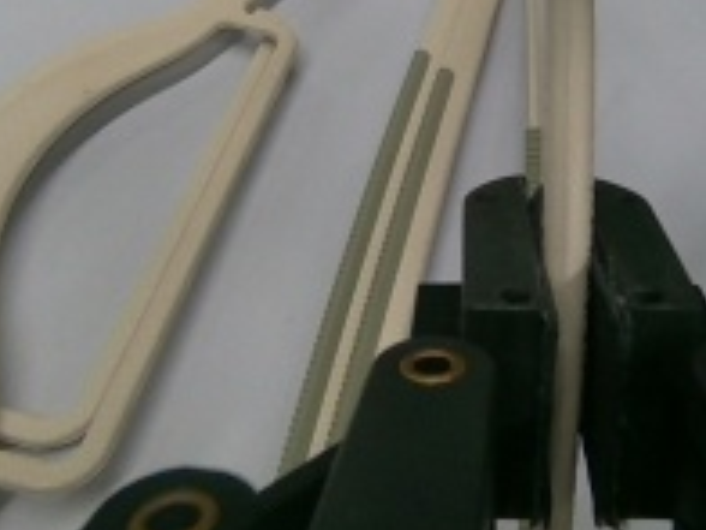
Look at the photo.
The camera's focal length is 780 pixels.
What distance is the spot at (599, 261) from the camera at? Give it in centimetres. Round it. The depth is 9 cm.
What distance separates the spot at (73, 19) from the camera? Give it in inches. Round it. Its depth is about 10 in.
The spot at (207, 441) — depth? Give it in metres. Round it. 0.19 m from the camera.
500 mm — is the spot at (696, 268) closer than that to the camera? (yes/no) yes
